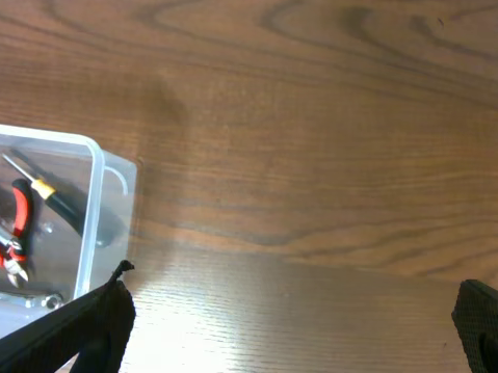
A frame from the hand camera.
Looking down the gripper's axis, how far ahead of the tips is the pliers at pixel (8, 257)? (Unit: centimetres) About 20.1 cm.
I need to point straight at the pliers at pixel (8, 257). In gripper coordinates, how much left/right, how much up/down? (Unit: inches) Left: 11.2 in; down: 5.3 in.
